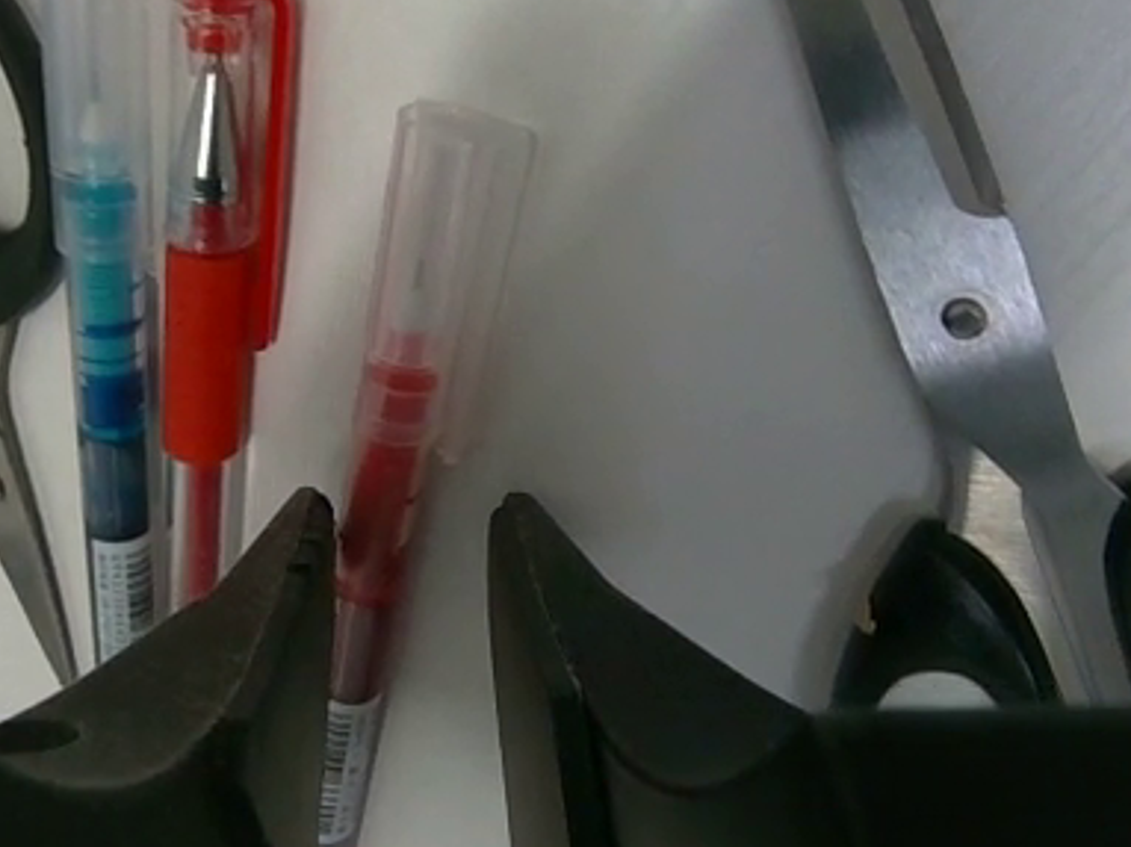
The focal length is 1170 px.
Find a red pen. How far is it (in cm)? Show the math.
Position in the image: (225, 196)
Endpoints: (166, 264), (281, 270)
Size in pixels = √((281 − 166)² + (270 − 264)²) = 115 px
Actual size ≈ 1.4 cm
Distance = focal length × actual size ÷ size in pixels = 1170 × 1.4 ÷ 115 = 14.2 cm
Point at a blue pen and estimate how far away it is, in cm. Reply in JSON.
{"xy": [101, 28], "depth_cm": 13.3}
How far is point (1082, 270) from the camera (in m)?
0.116
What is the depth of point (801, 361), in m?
0.128
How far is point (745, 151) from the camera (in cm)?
12.1
